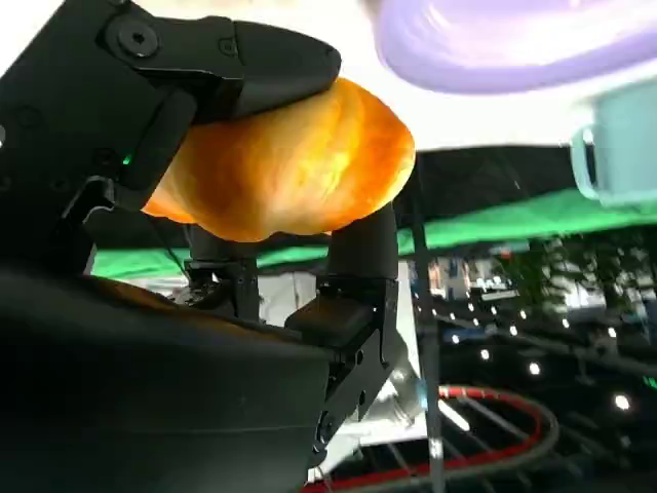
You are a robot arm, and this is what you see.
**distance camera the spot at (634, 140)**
Around 13.2 inches.

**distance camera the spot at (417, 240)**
Around 32.7 inches.

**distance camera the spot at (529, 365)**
Around 175.5 inches.

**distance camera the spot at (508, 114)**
Around 14.7 inches.

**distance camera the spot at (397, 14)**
Around 6.9 inches.

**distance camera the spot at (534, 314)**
Around 179.1 inches.

